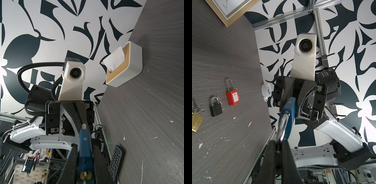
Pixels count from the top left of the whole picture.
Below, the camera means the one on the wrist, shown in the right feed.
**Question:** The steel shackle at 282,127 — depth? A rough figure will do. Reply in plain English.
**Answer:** In camera coordinates, the steel shackle at 282,127 has a depth of 9 centimeters.

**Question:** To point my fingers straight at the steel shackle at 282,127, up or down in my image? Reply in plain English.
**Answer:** In the camera picture, the jaws need to travel toward the steel shackle at 282,127 by going up.

